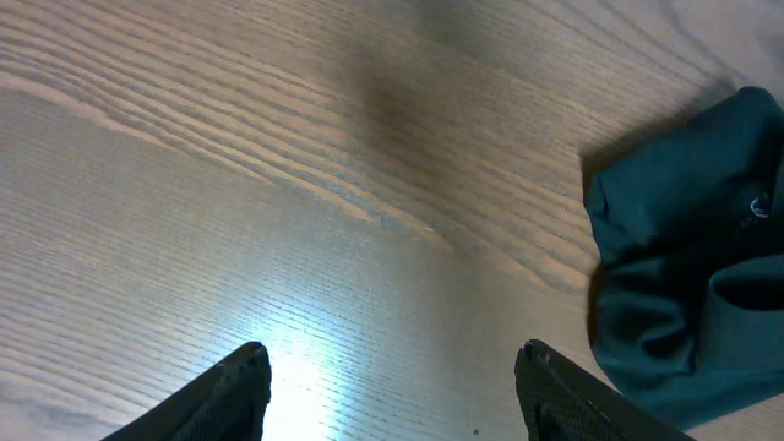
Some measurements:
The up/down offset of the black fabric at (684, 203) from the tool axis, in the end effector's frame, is 46 millimetres down.
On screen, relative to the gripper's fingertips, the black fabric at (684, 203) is higher.
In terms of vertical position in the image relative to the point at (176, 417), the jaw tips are further up.
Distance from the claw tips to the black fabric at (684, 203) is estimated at 298 millimetres.
